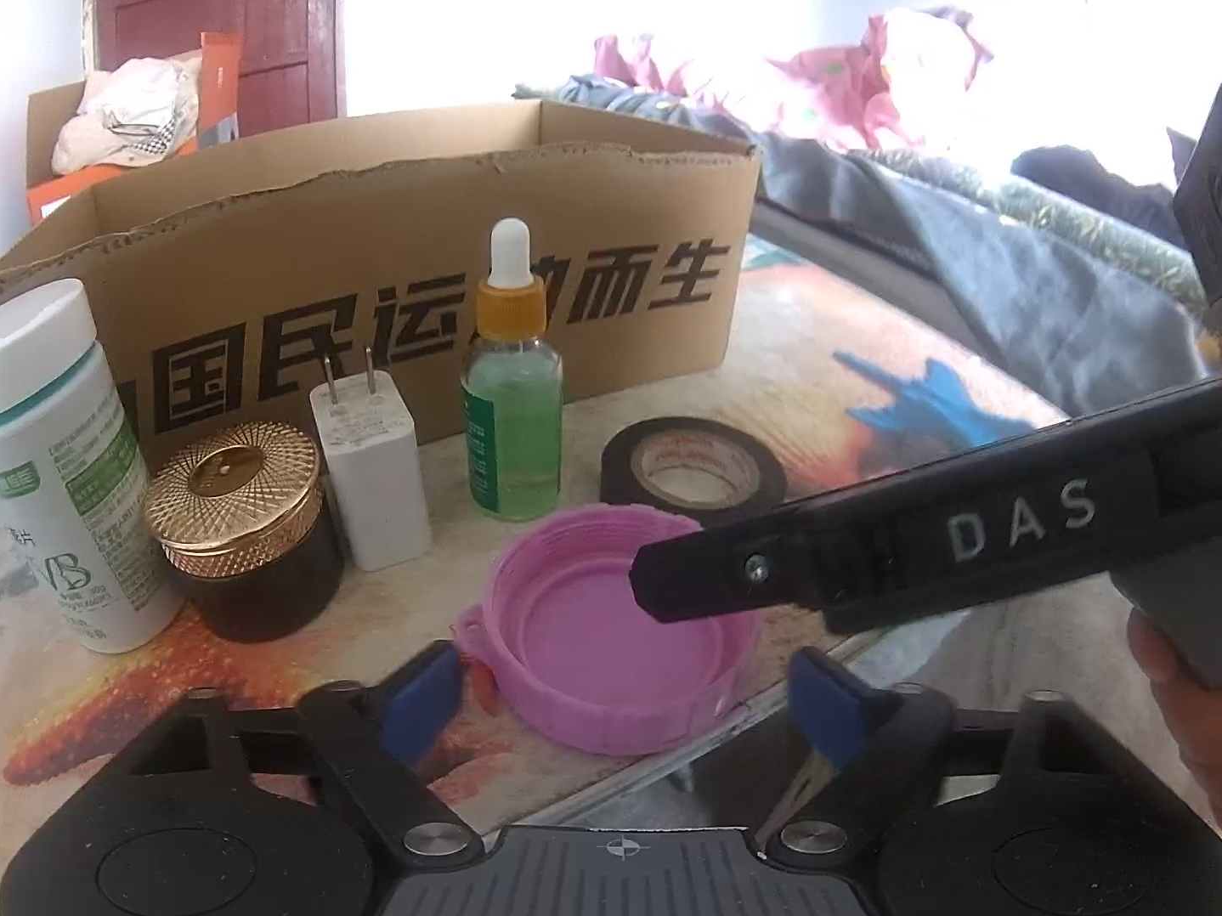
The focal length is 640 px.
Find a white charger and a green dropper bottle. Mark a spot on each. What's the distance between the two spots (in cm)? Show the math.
White charger: at (372, 477), depth ~ 16.1 cm
Green dropper bottle: at (511, 387), depth ~ 17.2 cm
Difference in the image plane ~ 4.4 cm
Depth difference = 17.2 - 16.1 = 1.1 cm
Total distance = sqrt(difference in the image plane**2 + depth difference**2) = sqrt(4.4**2 + 1.1**2) = 4.5 cm
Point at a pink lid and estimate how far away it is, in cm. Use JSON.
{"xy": [614, 634], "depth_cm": 16.1}
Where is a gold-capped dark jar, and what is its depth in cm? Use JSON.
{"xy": [245, 532], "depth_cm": 13.3}
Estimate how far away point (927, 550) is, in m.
0.083
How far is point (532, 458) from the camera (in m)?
0.187
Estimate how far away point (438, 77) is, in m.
1.528
